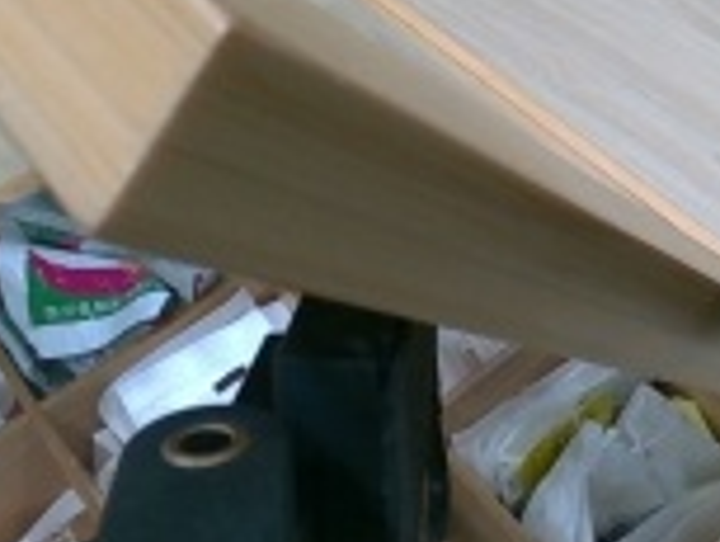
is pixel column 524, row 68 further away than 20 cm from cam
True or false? True
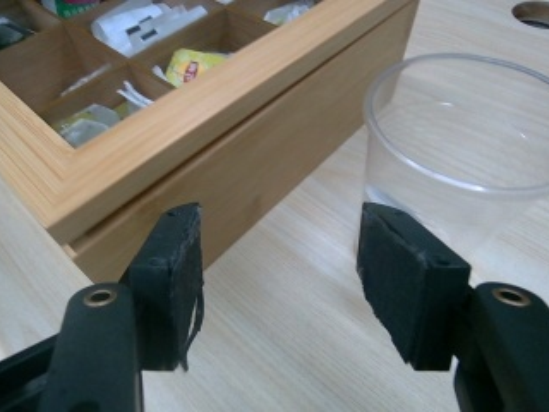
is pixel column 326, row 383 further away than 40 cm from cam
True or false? False
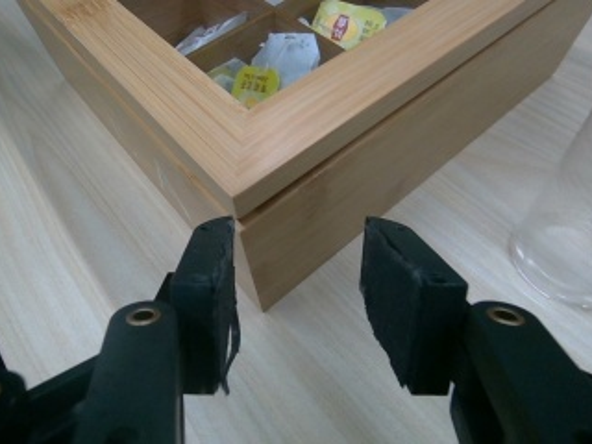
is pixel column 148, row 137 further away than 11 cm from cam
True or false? True
